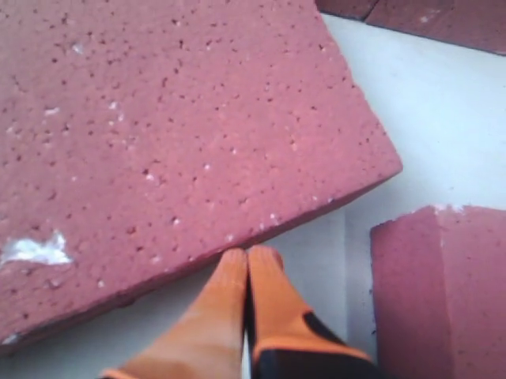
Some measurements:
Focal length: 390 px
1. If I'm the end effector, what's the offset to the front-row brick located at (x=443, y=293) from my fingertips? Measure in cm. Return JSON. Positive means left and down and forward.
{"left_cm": -6.3, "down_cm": 1.0, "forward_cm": 0.5}
